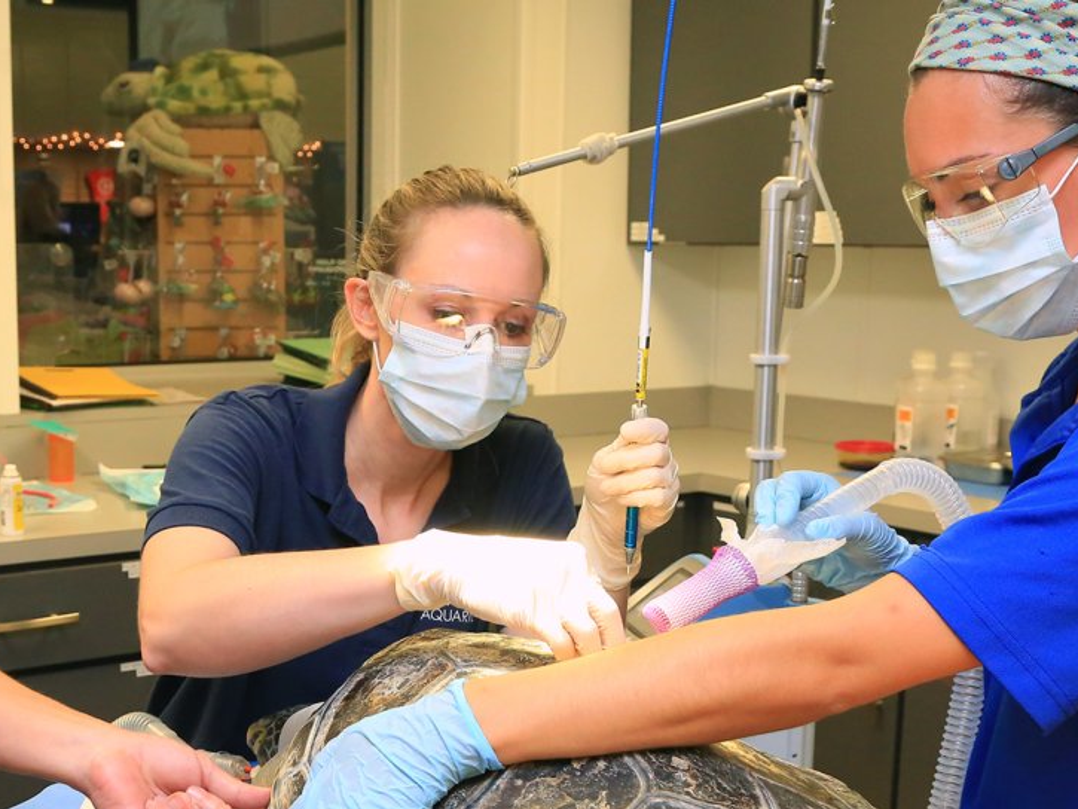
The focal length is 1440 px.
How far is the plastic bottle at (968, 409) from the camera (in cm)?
341.0
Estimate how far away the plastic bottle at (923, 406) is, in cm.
344.9
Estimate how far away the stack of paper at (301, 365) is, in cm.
343.4
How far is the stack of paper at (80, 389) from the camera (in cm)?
335.7
